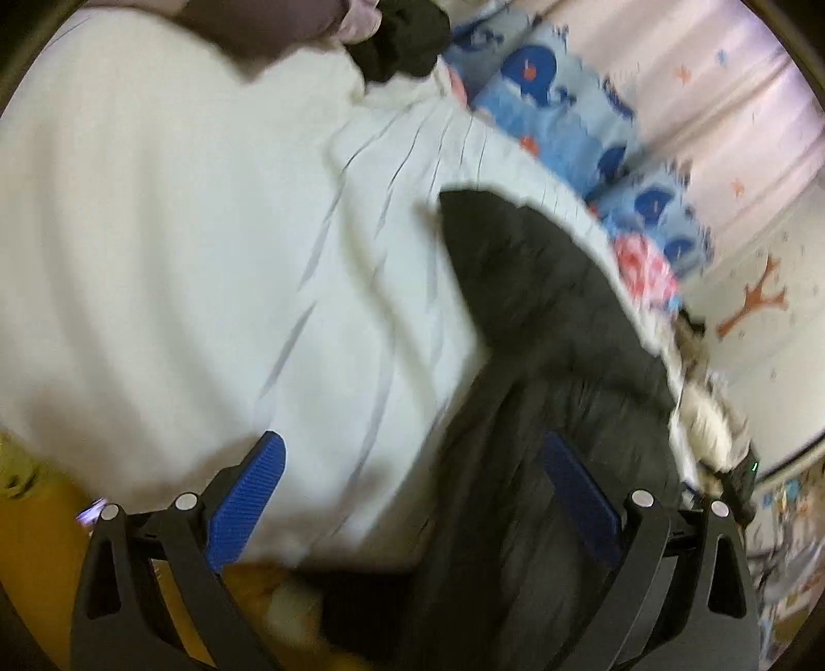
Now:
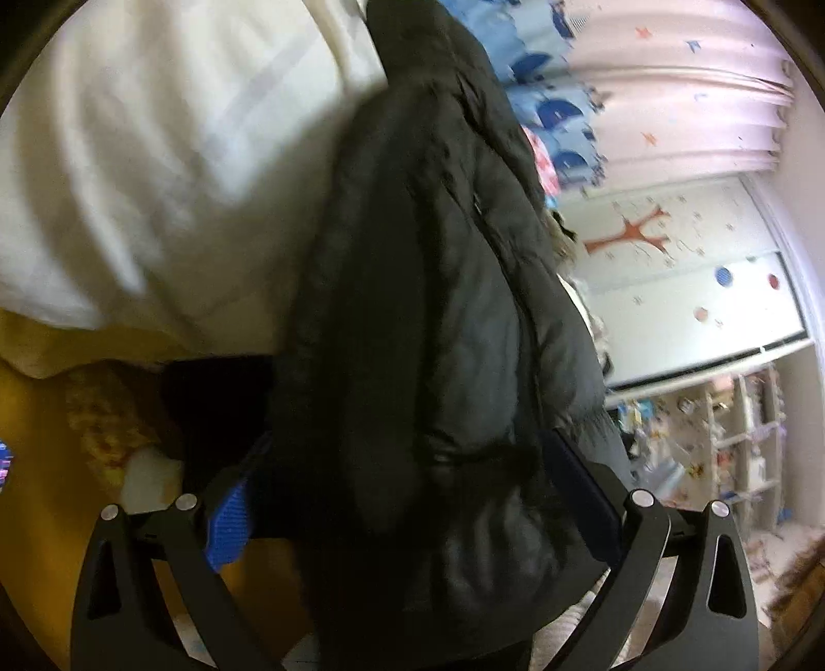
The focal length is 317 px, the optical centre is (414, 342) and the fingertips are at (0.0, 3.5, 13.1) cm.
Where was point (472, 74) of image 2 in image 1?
[558, 317]
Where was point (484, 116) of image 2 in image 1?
[575, 360]
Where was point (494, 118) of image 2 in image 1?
[586, 354]
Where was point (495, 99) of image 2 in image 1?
[586, 338]
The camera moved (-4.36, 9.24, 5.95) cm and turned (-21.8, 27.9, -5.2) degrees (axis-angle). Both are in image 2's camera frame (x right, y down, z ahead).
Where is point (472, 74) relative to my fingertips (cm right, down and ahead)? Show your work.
Match in image 1: (558, 317)
Lens distortion: too large to triangulate
Depth ~ 15.0 cm
Right of the camera ~ 3.8 cm
Down from the camera ~ -17.7 cm
Offset = (right, down, depth) - fingertips = (3.8, -17.7, 15.0) - (0.0, 3.5, 13.1) = (3.8, -21.2, 1.9) cm
Would closing now pinch that exact spot? no
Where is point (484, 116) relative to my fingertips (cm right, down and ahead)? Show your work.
Match in image 1: (575, 360)
Lens distortion: too large to triangulate
Depth ~ 16.0 cm
Right of the camera ~ 4.5 cm
Down from the camera ~ -14.3 cm
Offset = (right, down, depth) - fingertips = (4.5, -14.3, 16.0) - (0.0, 3.5, 13.1) = (4.5, -17.8, 2.9) cm
Would closing now pinch that exact spot? no
